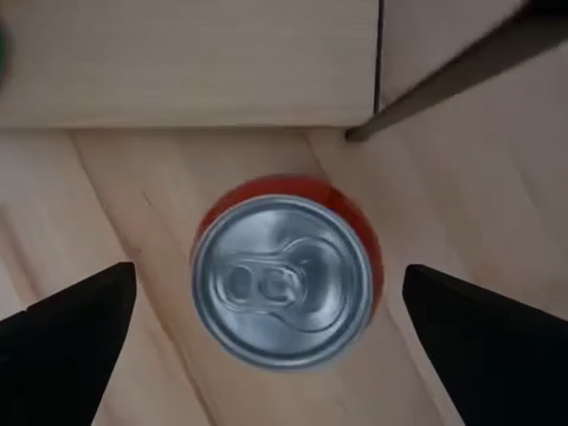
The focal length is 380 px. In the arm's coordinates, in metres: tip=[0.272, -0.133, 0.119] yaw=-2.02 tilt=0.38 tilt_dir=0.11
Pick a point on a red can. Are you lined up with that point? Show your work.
Red can: pixel (284, 278)
Spot straight below the gripper: (274, 283)
Offset right in the image ~ 0.004 m
Offset up in the image ~ 0.002 m
Image right, in the arm's axes = (cos(yaw), sin(yaw)) = (cos(-2.02), sin(-2.02)) = (-0.434, -0.901)
Image up, in the arm's axes = (-sin(yaw), cos(yaw)) = (0.901, -0.434)
Move = offset right * image right + offset up * image up = 0.004 * (-0.434, -0.901) + 0.002 * (0.901, -0.434) = (0.000, -0.004) m
Target = tip + move = (0.272, -0.133) + (0.000, -0.004) = (0.272, -0.137) m
Length of the move = sqrt(0.000**2 + (-0.004)**2) = 0.004 m
Lined up (within 0.02 m)? 0.004 < 0.02, so yes
